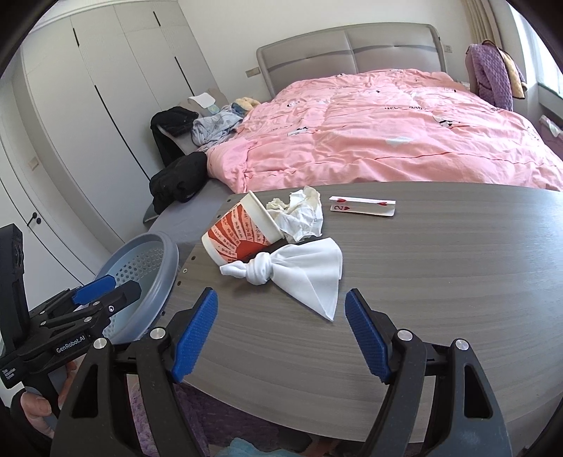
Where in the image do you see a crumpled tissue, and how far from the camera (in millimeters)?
[299, 214], 241 millimeters

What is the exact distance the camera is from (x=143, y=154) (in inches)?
54.35

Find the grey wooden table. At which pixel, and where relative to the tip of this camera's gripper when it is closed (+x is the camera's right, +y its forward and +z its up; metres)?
(440, 274), offset (0.154, 0.039, -0.002)

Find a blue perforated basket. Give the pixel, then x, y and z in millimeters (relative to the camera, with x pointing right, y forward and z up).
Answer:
[148,267], at (-309, 429, -75)

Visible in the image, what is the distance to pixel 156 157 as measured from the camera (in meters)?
1.503

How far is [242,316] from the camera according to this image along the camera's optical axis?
21.4cm

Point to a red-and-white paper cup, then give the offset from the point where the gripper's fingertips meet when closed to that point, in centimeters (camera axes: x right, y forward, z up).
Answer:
[243,234], offset (-4.2, 10.0, 3.8)

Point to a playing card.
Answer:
[362,207]

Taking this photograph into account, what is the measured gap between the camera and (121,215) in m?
1.239

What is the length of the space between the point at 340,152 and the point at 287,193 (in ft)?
1.124

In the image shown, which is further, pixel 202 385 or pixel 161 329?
pixel 202 385

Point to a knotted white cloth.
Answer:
(299, 271)

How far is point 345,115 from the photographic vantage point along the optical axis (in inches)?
31.05

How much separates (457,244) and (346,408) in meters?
0.198

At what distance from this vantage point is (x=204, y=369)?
0.180 metres

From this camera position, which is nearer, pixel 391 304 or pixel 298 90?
pixel 391 304

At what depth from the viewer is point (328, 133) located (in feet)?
2.131

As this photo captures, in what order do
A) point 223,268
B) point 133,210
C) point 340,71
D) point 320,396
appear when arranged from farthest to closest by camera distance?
point 340,71, point 133,210, point 223,268, point 320,396

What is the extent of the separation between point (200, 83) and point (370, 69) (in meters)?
1.809

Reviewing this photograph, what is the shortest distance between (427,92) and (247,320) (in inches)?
56.77

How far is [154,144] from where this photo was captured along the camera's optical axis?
1.462m

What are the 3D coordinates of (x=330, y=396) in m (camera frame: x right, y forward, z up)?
(0.038, 0.133, -0.128)

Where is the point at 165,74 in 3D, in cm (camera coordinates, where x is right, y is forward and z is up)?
(-111.8, 141.6, 155.1)
